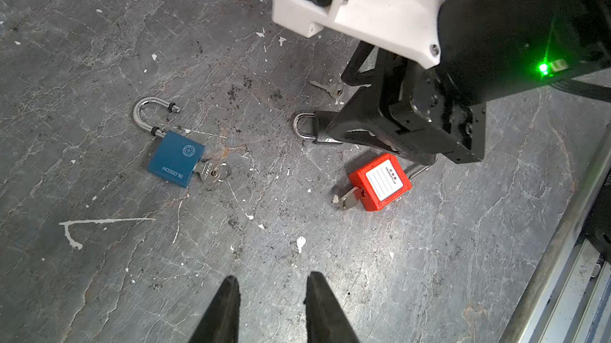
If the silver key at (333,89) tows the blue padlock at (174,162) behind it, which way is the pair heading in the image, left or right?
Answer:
right
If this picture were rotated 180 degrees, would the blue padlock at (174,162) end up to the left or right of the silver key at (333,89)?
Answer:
right
